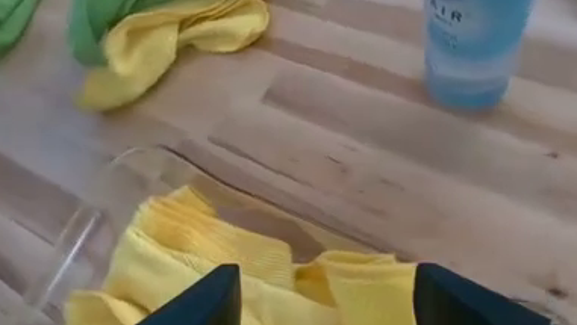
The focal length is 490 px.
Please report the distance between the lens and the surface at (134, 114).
0.421 m
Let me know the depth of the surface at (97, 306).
0.252 m
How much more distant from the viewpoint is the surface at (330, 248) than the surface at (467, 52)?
0.044 m
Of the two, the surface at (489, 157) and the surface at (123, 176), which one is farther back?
the surface at (123, 176)
